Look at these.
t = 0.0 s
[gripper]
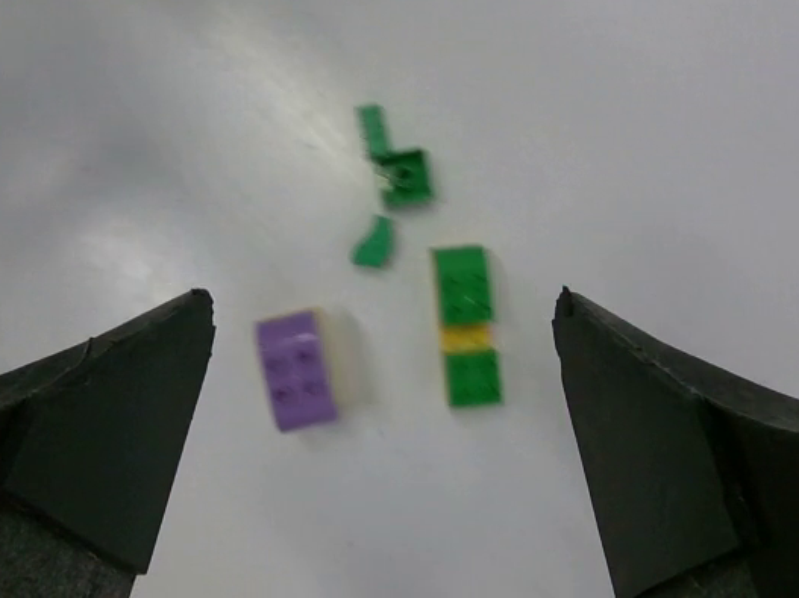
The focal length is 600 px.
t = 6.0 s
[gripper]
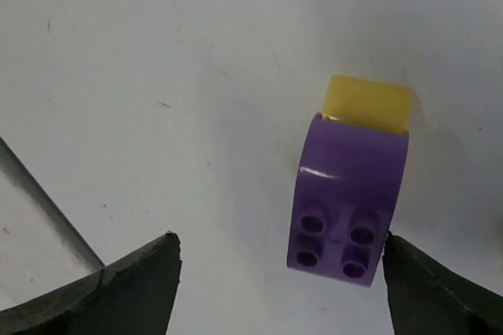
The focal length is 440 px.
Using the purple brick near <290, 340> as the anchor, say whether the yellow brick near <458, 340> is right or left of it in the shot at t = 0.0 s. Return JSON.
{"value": "right"}

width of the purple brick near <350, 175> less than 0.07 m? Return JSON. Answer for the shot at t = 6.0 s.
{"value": true}

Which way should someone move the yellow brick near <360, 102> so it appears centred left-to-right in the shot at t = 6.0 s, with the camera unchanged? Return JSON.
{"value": "left"}

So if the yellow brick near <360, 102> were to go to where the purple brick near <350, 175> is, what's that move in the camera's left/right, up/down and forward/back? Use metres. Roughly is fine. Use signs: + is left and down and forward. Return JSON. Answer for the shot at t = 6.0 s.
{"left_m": 0.01, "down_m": 0.03, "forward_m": -0.04}

